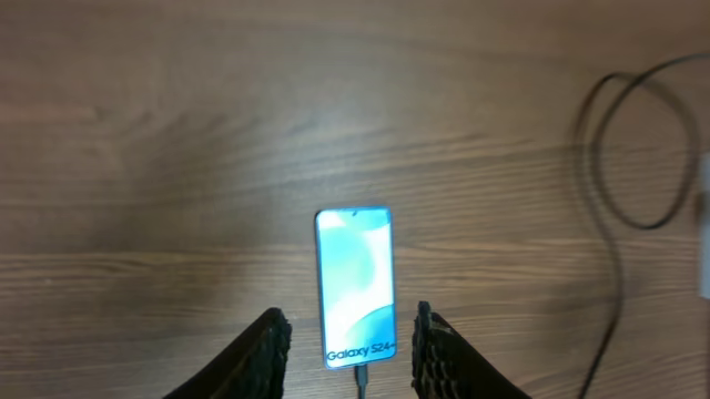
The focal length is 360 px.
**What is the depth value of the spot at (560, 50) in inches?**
16.6 inches

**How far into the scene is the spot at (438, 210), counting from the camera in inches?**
15.3 inches

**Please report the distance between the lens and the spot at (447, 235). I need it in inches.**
15.5 inches

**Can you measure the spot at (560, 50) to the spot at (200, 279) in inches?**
18.4 inches

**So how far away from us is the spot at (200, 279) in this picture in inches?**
12.9 inches

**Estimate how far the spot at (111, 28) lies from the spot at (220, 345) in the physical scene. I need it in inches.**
11.5 inches

